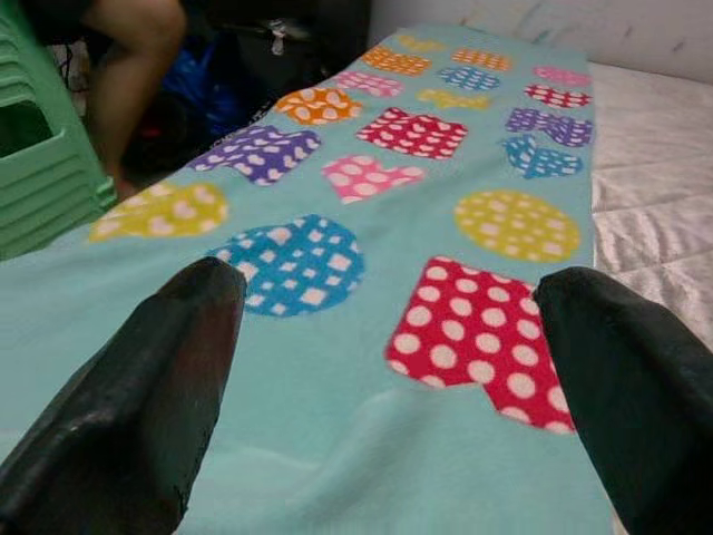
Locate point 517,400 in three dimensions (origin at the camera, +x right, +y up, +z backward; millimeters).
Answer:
(111, -94, -315)

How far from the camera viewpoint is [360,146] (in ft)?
1.989

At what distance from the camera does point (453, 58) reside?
101.1 centimetres

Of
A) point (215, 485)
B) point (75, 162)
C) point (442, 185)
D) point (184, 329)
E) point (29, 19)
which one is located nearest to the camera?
point (184, 329)

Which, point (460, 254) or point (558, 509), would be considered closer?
point (558, 509)

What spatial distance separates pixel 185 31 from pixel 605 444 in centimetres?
105.5

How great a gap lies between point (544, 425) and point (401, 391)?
0.100 metres

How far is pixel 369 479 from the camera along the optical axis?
24.1 cm

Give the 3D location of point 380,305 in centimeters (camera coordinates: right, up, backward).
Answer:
(1.9, -3.4, -37.2)

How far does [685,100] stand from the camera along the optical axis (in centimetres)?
99.0

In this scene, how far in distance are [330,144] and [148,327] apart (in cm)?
55.9

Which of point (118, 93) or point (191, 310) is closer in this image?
point (191, 310)

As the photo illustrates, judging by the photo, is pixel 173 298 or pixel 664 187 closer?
pixel 173 298

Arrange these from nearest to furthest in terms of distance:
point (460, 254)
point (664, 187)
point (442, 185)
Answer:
1. point (460, 254)
2. point (442, 185)
3. point (664, 187)

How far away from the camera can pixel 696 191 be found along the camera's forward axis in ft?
2.079

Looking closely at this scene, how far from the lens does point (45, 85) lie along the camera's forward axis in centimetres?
80.9

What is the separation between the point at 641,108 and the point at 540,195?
54.2 cm

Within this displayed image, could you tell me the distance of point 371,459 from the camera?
0.249 metres

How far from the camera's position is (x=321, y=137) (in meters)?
0.612

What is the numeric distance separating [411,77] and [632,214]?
0.497 m

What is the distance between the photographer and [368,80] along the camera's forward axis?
32.56 inches

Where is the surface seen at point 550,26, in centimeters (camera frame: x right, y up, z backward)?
(51.7, 63.6, -120.8)

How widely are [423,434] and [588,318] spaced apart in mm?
217
